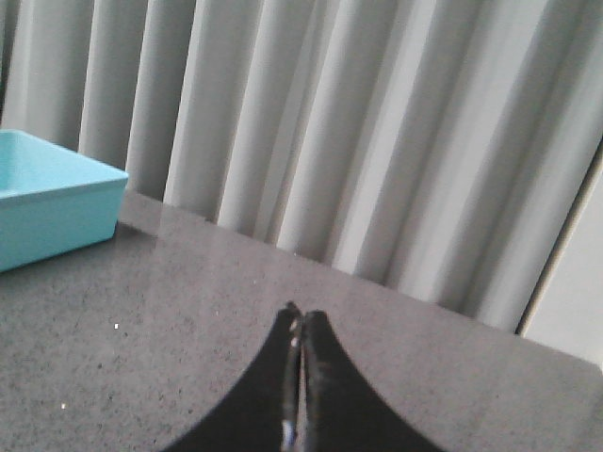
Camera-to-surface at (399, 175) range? 731 millimetres.
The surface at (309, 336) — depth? 96 millimetres.
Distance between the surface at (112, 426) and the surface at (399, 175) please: 522 millimetres.
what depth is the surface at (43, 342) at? 452 millimetres.
